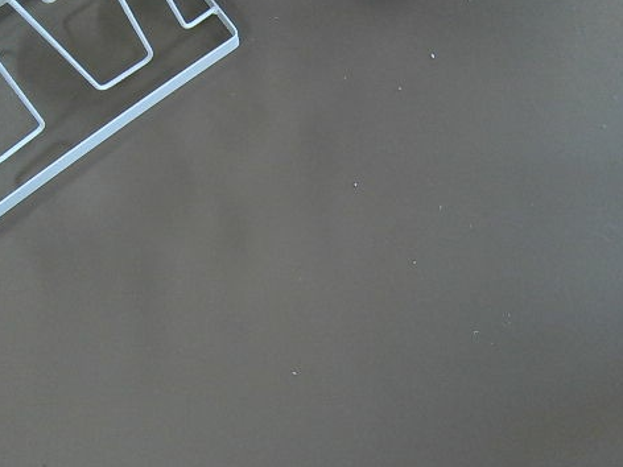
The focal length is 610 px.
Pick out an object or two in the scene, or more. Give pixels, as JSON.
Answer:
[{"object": "wire rack", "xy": [48, 81]}]

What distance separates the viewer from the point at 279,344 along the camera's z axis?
39.6cm

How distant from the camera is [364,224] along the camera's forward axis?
41.3 centimetres

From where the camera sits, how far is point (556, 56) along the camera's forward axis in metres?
0.441

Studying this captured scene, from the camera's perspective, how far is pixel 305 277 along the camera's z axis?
405 millimetres

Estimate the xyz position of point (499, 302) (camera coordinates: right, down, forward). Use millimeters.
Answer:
(124, 46, 406)

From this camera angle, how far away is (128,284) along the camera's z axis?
15.76 inches

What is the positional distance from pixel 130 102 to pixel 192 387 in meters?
0.197

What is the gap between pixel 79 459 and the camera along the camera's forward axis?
37.9 cm

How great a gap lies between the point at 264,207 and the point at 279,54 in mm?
111

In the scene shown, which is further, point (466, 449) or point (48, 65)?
point (48, 65)

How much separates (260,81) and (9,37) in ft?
0.583

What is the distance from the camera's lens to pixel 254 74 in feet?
1.414

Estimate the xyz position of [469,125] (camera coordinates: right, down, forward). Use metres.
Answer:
(0.110, -0.075, 0.429)

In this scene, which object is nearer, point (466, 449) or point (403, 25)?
point (466, 449)

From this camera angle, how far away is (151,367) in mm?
391

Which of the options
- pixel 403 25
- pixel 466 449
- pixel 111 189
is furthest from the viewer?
pixel 403 25

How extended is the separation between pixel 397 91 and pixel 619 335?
222 mm
